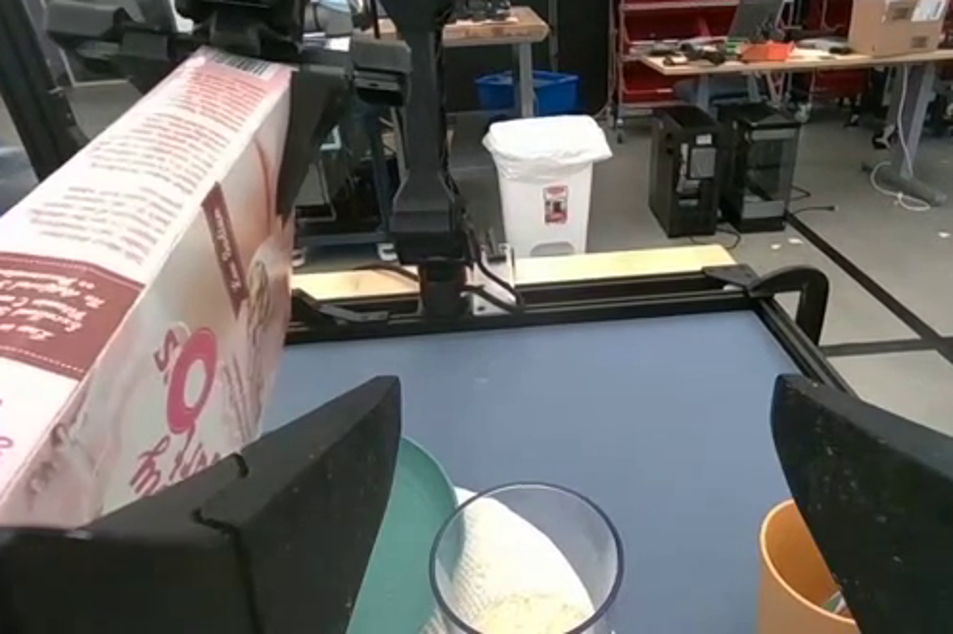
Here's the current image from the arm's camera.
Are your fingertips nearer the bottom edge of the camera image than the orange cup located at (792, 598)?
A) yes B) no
B
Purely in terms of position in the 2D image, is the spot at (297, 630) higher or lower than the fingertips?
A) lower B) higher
A
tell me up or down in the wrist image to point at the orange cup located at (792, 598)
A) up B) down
B
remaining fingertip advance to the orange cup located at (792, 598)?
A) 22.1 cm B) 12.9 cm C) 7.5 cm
B
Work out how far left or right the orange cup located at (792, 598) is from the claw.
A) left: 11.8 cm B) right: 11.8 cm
B
